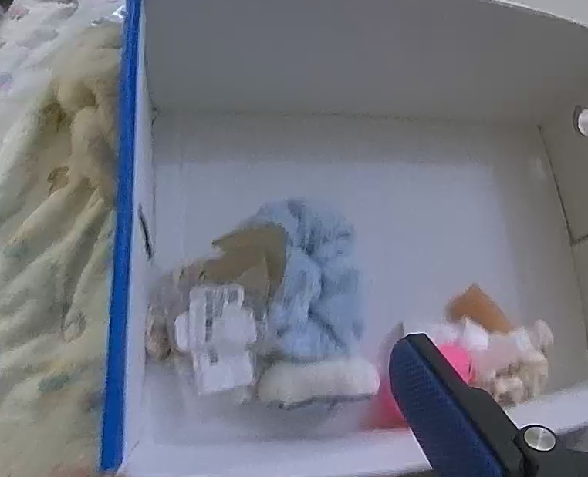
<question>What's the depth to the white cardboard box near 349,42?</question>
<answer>About 27.0 centimeters.</answer>
